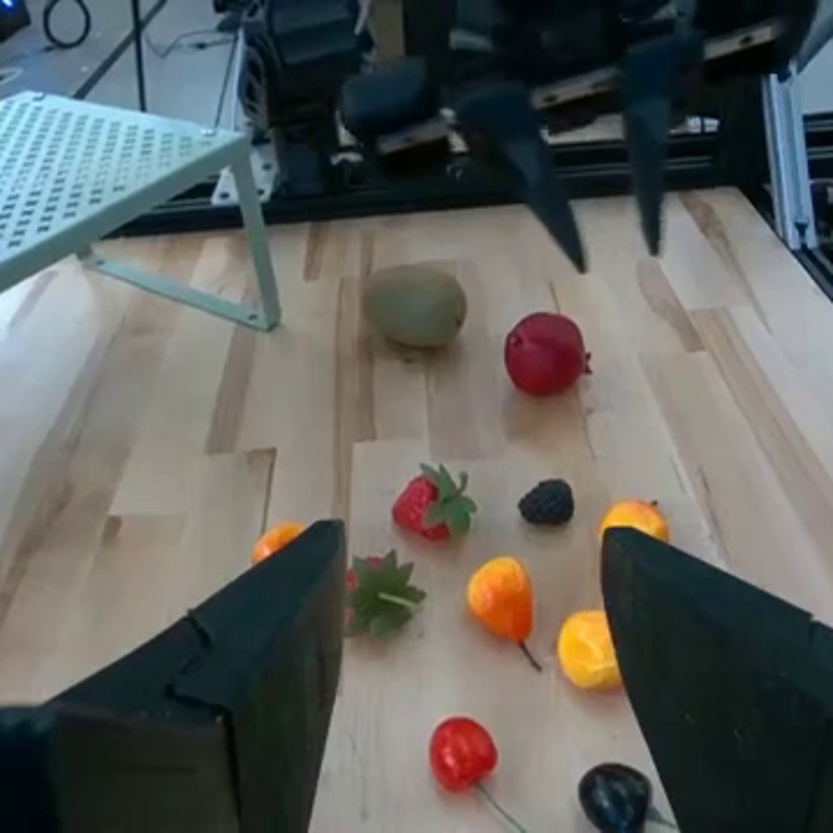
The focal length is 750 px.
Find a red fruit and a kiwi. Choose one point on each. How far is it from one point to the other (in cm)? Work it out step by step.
Red fruit: at (547, 359), depth ≈ 42.4 cm
Kiwi: at (413, 292), depth ≈ 46.8 cm
Difference in the image plane ≈ 8.8 cm
Depth difference = 46.8 - 42.4 = 4.4 cm
Distance = √(difference in the image plane² + depth difference²) = √(8.8² + 4.4²) = 9.8 cm
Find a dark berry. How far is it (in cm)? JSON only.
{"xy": [547, 507], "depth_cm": 36.4}
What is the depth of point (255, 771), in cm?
6.5
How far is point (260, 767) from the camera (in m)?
0.066
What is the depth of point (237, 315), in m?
0.532
